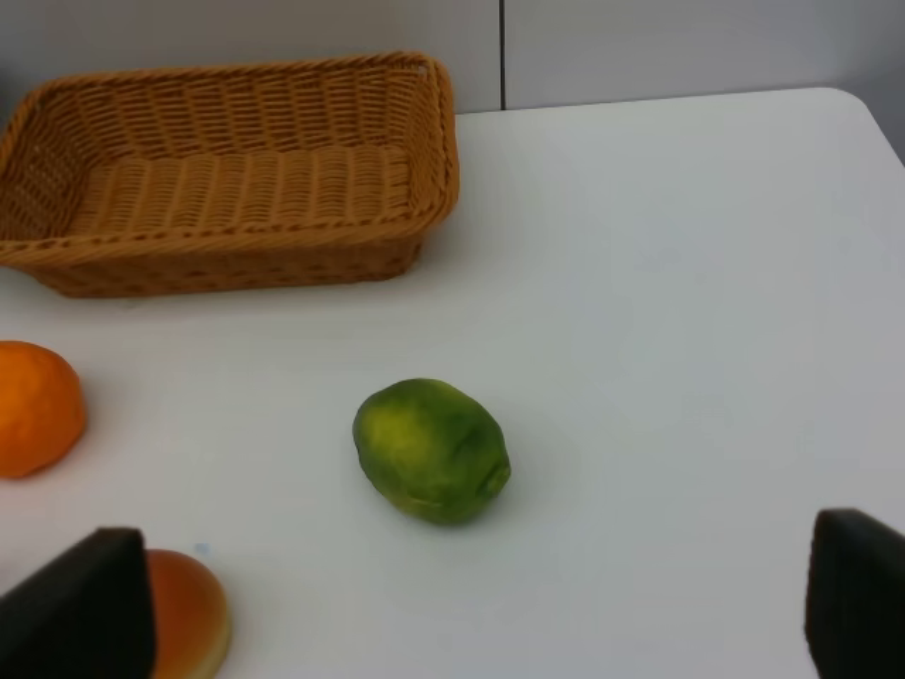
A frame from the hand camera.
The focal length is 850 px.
[request] By how much, and which way, is the green fruit off to the side of the gripper in meters?
[reply] 0.01 metres to the left
[request] Do I correct left or right to get aligned with the orange at (43, 403)?
[reply] Left
[request] gripper pushed 0.5 metres where it points... still short of the orange at (43, 403)? Reply YES or NO.
[reply] NO
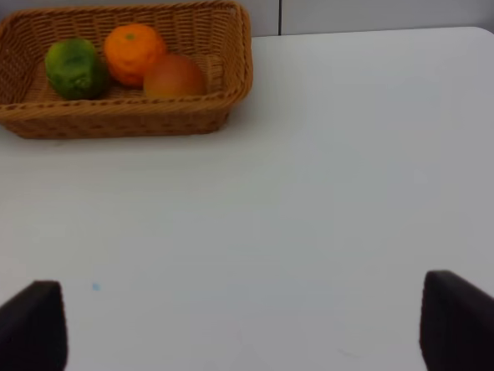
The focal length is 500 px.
[request] By how much, and which way, is the red-yellow fruit at (173, 77) off to the side of the gripper in meters?
[reply] 0.06 metres to the left
[request] gripper pushed 0.2 metres where it points... still short of the red-yellow fruit at (173, 77)? Reply YES or NO.
[reply] YES
